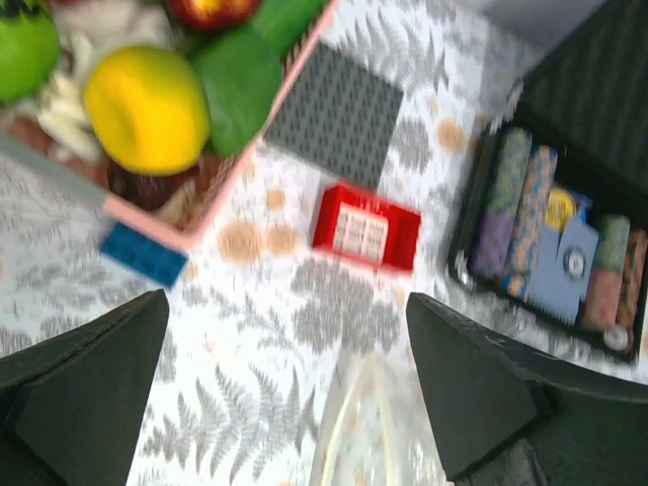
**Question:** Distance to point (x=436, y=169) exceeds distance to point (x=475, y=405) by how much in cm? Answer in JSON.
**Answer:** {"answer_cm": 41.0}

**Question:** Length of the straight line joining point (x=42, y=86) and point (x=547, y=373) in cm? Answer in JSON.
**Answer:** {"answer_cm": 28.9}

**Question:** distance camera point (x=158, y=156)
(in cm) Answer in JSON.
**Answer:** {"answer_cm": 24.2}

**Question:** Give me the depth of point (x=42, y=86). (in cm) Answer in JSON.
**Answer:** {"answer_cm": 24.5}

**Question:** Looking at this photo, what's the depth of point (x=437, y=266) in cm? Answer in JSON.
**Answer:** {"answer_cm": 49.0}

